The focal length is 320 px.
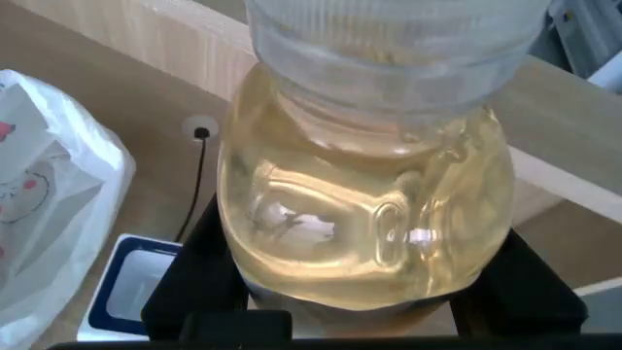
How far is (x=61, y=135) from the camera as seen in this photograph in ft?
1.24

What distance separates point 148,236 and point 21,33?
459 mm

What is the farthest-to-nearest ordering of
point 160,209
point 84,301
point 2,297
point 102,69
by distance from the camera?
1. point 102,69
2. point 160,209
3. point 84,301
4. point 2,297

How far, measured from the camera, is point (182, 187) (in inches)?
18.23

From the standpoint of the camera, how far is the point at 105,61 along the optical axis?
0.56 meters

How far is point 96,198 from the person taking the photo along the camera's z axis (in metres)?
0.37

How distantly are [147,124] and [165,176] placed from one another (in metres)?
0.11

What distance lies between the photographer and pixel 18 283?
298 millimetres

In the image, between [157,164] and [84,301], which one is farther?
[157,164]

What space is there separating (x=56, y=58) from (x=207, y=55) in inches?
11.12

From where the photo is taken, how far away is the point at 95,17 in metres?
0.50

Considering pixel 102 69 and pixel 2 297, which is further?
pixel 102 69

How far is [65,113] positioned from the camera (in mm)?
376

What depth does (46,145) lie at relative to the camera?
38.3cm

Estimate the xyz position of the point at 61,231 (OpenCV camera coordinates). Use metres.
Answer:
(-0.275, 0.067, 0.346)

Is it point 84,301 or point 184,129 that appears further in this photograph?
point 184,129

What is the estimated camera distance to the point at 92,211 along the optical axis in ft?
1.19

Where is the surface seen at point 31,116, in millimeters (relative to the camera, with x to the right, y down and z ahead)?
(-325, -65, 364)

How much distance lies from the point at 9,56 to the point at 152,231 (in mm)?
400

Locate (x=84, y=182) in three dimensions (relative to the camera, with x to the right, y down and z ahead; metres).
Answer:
(-0.271, 0.013, 0.375)

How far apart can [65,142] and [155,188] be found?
11.9 cm

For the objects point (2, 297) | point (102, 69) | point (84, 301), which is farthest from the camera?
point (102, 69)

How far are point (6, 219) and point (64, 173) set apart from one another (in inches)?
2.95
